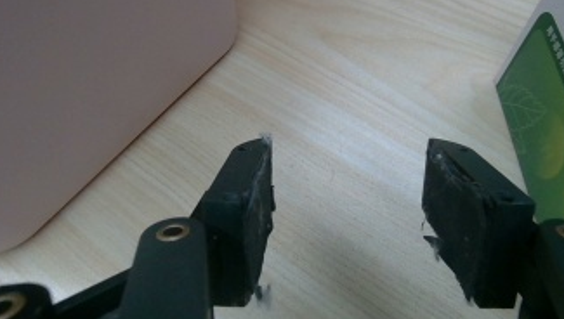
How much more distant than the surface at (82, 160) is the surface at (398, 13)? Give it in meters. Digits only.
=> 0.036
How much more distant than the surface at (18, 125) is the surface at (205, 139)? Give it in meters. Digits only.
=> 0.042
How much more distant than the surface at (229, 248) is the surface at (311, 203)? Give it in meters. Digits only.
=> 0.072
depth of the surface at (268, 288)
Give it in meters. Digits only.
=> 0.136
